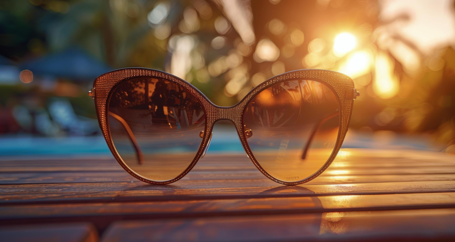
the cat-eye sunglasses located at (189, 118) depth estimate ... 16.2 cm
the point at (166, 78) ↔ the temple arm located at (131, 137) distance ... 4.1 cm
the temple arm located at (131, 137) depth ... 16.8 cm
true distance the brown tinted lens located at (155, 127) to the point at (263, 157) ... 6.4 cm
